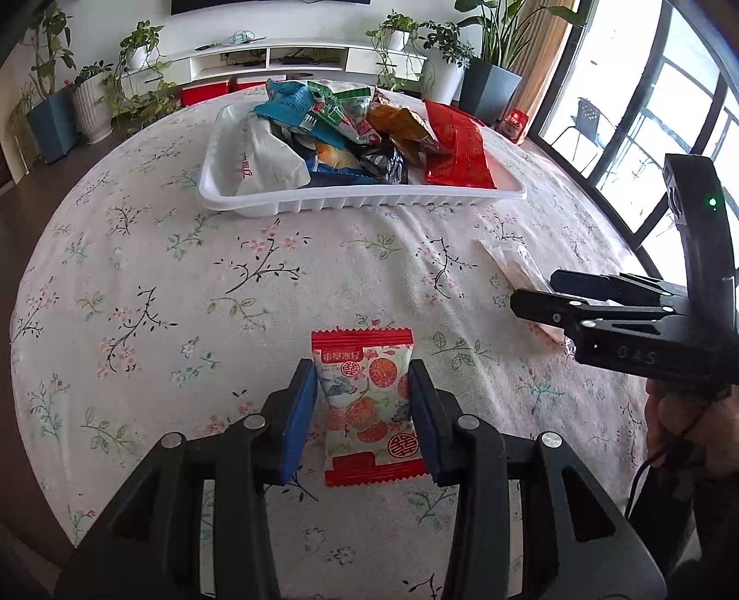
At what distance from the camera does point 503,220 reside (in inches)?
9.46

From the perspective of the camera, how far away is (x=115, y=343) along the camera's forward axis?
12.1 cm

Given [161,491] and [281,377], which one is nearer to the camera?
[161,491]

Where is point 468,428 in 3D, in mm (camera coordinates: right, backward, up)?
(32, -74, -39)

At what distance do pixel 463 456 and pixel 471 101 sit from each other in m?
2.427

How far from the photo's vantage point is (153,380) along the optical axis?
0.117 metres

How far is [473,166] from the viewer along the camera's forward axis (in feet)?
0.800

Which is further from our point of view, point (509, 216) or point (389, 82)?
point (389, 82)

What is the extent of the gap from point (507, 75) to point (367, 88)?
85.97 inches

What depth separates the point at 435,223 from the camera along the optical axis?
0.217 metres

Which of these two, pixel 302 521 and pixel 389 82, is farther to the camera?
pixel 389 82

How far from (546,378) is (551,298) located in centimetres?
5.5

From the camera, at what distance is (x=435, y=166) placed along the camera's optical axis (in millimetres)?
245

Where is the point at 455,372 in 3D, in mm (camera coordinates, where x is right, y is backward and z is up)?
(52, -147, -41)

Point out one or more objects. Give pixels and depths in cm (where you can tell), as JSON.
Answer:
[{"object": "red-edged packet", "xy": [367, 411], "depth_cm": 11.4}, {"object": "white floral tablecloth", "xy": [185, 296], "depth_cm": 14.8}, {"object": "white tray", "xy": [360, 202]}, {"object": "bench", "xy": [308, 55], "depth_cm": 145.1}]

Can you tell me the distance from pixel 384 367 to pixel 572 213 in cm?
36.4

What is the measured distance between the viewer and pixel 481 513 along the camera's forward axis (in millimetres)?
44

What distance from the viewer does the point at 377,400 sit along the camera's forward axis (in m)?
0.114
